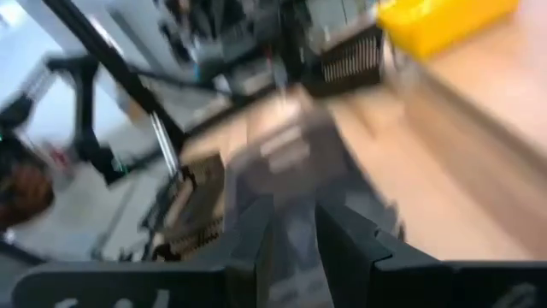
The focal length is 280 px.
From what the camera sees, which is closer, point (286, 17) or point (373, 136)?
point (373, 136)

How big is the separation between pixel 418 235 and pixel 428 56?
0.271m

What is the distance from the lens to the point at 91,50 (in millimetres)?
608

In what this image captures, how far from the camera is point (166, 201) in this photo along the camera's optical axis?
502mm

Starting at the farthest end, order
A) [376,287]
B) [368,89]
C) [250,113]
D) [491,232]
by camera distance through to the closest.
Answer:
1. [250,113]
2. [368,89]
3. [491,232]
4. [376,287]

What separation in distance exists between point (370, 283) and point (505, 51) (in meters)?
0.405

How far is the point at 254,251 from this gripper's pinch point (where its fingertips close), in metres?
0.048

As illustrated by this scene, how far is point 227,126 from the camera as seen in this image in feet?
2.244

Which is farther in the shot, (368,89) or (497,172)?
(368,89)

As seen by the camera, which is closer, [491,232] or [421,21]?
[491,232]

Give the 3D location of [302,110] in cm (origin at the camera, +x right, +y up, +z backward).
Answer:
(6.3, 8.8, -55.3)

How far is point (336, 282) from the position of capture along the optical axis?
3.52 inches

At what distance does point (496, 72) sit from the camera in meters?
0.311

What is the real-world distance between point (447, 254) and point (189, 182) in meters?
0.417

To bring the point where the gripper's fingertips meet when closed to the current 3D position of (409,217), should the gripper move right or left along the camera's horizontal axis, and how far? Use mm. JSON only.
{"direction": "right", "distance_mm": 130}

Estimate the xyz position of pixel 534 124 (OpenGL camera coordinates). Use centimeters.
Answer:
(23.1, 2.7, -24.0)

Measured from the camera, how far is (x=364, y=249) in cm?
6.7

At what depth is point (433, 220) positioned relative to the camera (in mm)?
264

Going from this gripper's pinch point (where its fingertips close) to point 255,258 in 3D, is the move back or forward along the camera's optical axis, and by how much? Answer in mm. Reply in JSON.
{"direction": "back", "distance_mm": 48}

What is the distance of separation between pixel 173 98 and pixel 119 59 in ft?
0.481

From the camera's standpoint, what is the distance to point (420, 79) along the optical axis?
0.438m

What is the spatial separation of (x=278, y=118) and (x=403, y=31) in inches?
10.97

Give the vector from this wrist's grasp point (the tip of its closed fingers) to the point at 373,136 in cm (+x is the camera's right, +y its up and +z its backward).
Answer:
(13.5, 4.5, -28.2)

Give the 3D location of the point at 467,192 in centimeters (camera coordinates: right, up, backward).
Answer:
(19.3, -3.6, -26.8)

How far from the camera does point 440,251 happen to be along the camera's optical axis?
0.241 metres

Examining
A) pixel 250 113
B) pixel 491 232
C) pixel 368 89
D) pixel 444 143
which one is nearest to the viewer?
pixel 491 232

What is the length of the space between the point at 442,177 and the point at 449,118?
3.89 inches
